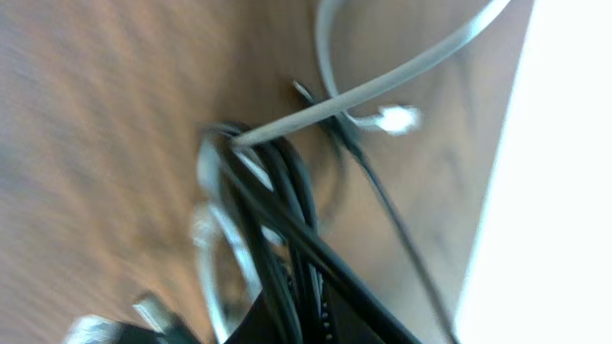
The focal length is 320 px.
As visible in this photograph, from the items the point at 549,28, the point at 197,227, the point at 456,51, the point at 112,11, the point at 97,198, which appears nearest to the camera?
the point at 112,11

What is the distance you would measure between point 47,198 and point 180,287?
80 millimetres

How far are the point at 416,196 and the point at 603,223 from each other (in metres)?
0.19

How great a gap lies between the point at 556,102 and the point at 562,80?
2.0cm

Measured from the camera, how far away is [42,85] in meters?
0.10

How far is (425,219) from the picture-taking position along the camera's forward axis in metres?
0.29

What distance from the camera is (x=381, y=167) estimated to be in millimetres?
221

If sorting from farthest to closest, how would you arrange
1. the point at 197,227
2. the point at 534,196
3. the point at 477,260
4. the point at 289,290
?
the point at 477,260 → the point at 534,196 → the point at 197,227 → the point at 289,290

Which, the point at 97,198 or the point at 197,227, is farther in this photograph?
the point at 197,227

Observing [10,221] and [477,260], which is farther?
[477,260]

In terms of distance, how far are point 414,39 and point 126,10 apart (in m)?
0.15

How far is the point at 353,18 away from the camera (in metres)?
0.16

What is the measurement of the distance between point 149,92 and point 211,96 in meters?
0.02

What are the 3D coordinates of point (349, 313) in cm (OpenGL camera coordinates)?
(0.9, -3.0, -6.7)

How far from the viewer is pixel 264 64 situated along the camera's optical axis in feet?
0.47

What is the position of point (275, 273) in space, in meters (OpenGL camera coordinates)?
(-0.008, -0.027, -0.085)

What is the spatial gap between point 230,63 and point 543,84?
0.28 m

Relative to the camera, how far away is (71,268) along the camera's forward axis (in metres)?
0.14

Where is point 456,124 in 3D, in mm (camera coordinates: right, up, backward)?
(117, 37, -249)

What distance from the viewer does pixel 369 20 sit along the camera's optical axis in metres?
0.16

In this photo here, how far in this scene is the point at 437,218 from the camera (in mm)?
301

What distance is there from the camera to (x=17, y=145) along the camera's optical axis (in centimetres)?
10.7

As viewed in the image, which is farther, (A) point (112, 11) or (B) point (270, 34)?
(B) point (270, 34)
